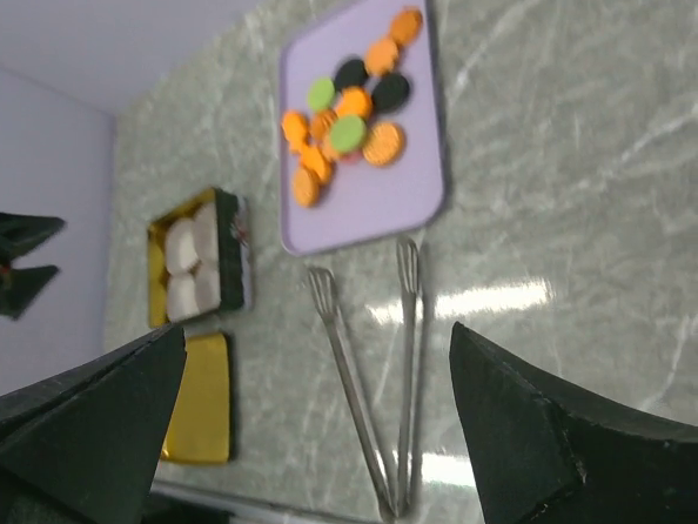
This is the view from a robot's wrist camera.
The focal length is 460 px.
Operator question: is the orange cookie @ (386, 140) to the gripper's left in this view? No
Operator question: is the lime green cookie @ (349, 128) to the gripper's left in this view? No
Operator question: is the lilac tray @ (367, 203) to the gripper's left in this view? No
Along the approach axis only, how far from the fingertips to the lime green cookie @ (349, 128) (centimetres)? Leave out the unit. 36.7
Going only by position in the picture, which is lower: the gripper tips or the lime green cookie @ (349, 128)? The gripper tips
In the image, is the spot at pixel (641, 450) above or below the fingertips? Below
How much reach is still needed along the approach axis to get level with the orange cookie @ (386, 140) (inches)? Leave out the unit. 13.6
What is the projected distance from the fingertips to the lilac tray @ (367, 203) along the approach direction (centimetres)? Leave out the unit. 30.9
